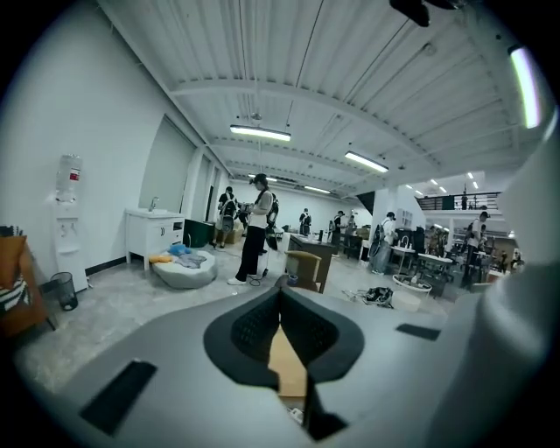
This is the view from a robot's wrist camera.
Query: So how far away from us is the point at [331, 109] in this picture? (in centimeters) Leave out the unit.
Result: 148.2
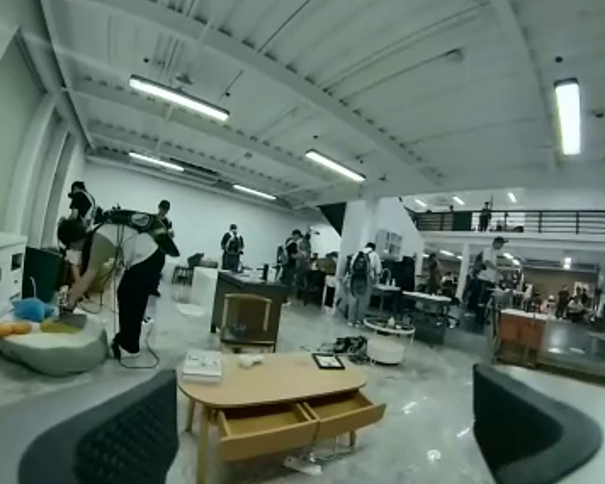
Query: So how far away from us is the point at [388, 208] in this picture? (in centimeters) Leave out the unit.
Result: 529.3
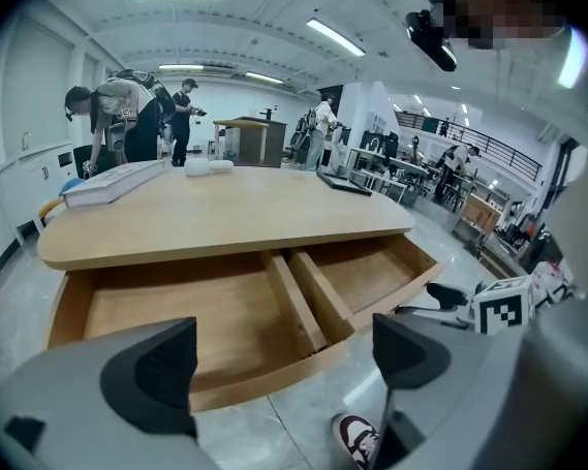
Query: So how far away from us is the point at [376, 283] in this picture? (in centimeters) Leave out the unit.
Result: 31.7
